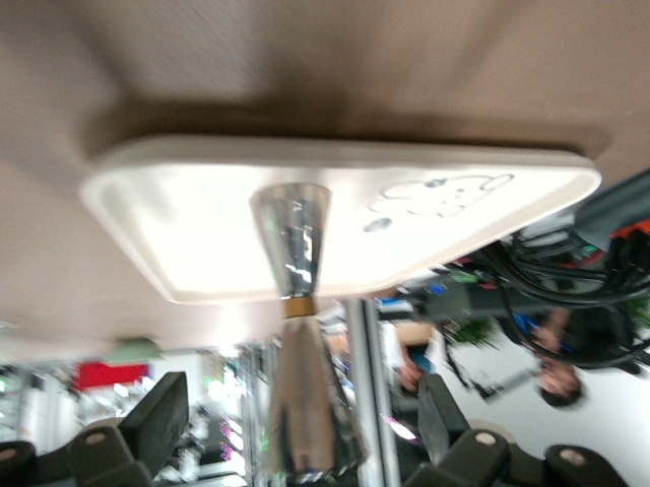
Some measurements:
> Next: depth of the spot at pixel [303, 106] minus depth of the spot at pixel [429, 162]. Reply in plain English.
-26 mm, approximately.
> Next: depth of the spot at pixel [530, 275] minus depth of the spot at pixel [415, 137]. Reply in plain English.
191 mm, approximately.
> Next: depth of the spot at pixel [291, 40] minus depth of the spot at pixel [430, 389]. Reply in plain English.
-39 mm, approximately.
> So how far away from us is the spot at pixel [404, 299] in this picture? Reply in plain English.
The camera is 587 mm from the spot at pixel [404, 299].
